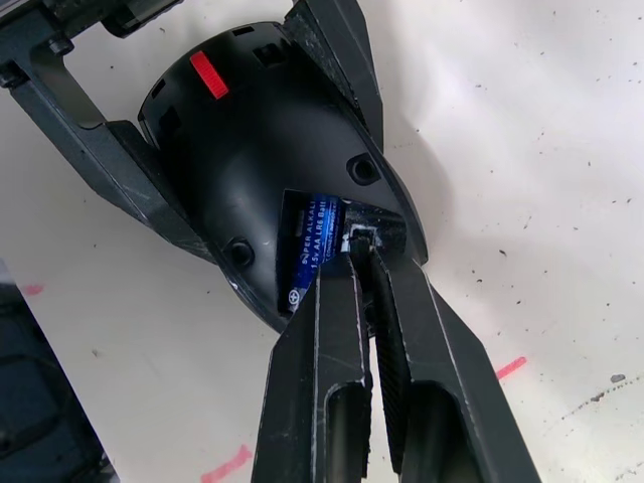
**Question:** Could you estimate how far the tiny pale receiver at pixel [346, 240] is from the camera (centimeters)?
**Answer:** Approximately 12.0 centimeters

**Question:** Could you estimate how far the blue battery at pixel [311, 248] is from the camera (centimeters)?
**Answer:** Approximately 12.1 centimeters

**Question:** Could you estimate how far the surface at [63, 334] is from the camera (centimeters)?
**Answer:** Approximately 15.5 centimeters

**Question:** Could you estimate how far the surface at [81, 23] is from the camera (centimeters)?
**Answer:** Approximately 11.4 centimeters

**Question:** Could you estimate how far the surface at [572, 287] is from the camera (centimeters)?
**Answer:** Approximately 13.4 centimeters

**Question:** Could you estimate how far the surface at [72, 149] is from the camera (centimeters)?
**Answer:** Approximately 10.5 centimeters

